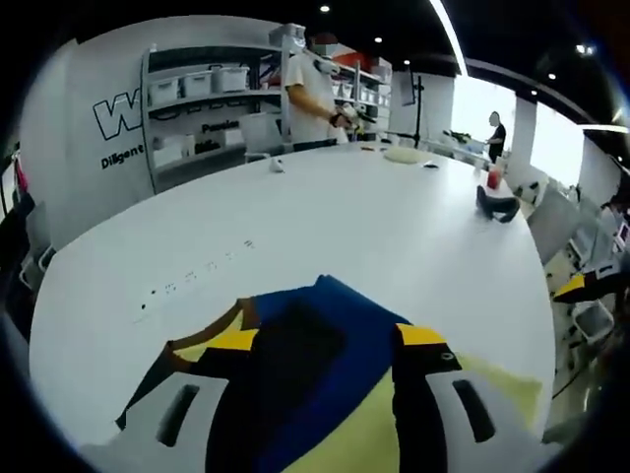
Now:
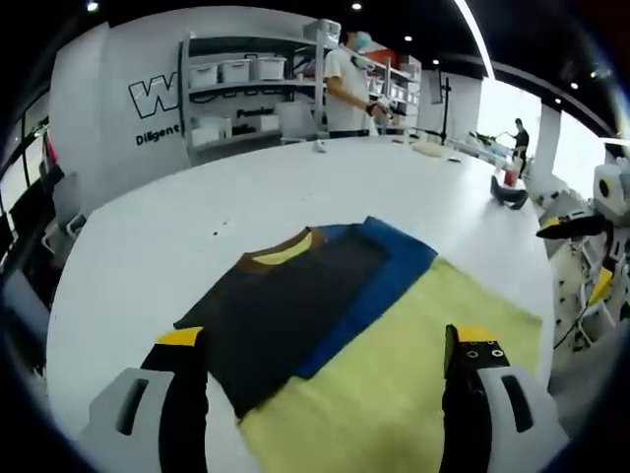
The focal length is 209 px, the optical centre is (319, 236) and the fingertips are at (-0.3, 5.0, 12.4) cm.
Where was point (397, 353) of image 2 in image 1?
out of view
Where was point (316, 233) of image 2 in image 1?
[249, 309]
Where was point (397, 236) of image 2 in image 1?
[354, 307]
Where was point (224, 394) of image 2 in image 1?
out of view
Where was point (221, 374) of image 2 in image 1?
out of view
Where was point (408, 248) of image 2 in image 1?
[368, 327]
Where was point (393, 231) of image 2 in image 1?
[350, 299]
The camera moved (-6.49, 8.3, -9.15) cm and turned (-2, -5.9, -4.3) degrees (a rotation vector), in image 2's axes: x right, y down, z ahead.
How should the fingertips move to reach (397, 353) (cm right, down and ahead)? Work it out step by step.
Match in image 1: out of view, so can't triangulate
Depth ≈ 18.0 cm
Right of the camera ≈ 8.0 cm
Down from the camera ≈ 12.0 cm
From the fingertips = (right, down, depth) - fingertips = (8.0, 12.0, 18.0) - (-0.3, 5.0, 12.4) = (8.3, 7.0, 5.6) cm
Between the fingers? no
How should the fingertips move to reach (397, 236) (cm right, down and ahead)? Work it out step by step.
Match in image 1: (354, 307)
Lens distortion: small
Corrected for the turn = (354, 307) rotated by (2, 5.9, 4.3) degrees = (371, 304)
Shift in y = 304 - 236 = 68 px
Pixels from centre = 304 - 236 = 68 px
Depth = (focal length · move down - pixels from centre · move ahead) / shift = (209 · 8.3 - 68 · (-9.15)) / 68 = (1734.7 - (-622.2)) / 68 = 2356.9 / 68 = 34.7 cm
Right of the camera ≈ 13.6 cm
Down from the camera ≈ 0.0 cm
From the fingertips = (right, down, depth) - fingertips = (13.6, 0.0, 34.7) - (-0.3, 5.0, 12.4) = (13.9, -5.0, 22.3) cm
Between the fingers? no
